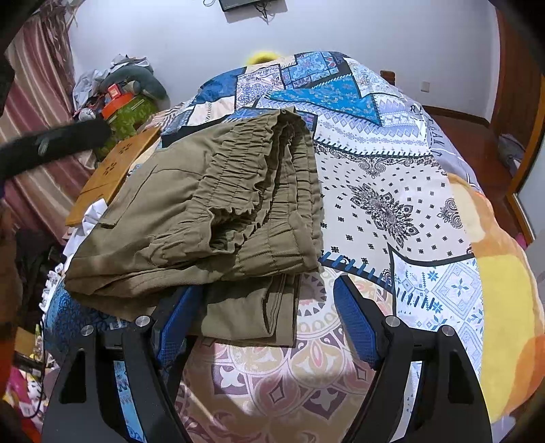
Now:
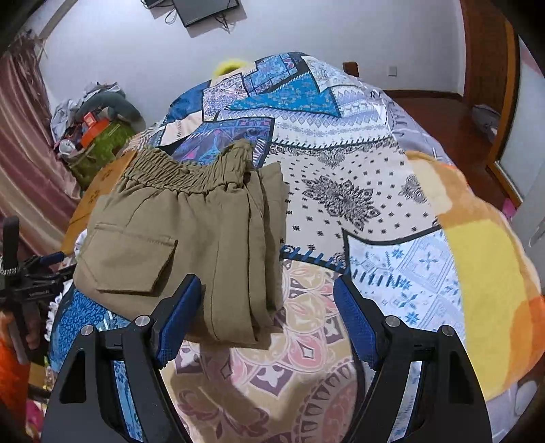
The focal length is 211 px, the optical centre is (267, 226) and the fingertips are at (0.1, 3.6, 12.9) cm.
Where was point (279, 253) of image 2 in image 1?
[335, 263]
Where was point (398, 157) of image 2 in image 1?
[439, 178]
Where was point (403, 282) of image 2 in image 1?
[436, 305]
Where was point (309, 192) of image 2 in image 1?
[356, 199]
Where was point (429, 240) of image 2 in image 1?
[462, 267]
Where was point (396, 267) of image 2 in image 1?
[431, 290]
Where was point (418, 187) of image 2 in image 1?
[455, 211]
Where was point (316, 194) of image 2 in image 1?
[362, 203]
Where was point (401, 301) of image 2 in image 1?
[433, 323]
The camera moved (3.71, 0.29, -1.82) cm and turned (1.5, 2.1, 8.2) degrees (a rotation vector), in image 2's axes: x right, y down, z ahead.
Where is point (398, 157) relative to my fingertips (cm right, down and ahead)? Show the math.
In image 1: (439, 178)
Lens distortion: too large to triangulate
Estimated depth ≈ 24.3 cm
Right of the camera ≈ 18.4 cm
Down from the camera ≈ -9.6 cm
From the fingertips = (right, down, depth) - fingertips = (18.4, -9.6, 24.3) - (0.1, 3.6, 12.9) = (18.3, -13.2, 11.4) cm
Is that point where the fingertips would close? no
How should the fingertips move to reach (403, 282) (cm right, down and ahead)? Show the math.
In image 1: (436, 305)
Lens distortion: too large to triangulate
Estimated depth ≈ 16.6 cm
Right of the camera ≈ 13.0 cm
Down from the camera ≈ 5.4 cm
From the fingertips = (right, down, depth) - fingertips = (13.0, 5.4, 16.6) - (0.1, 3.6, 12.9) = (12.9, 1.8, 3.7) cm
Is that point where the fingertips would close? no
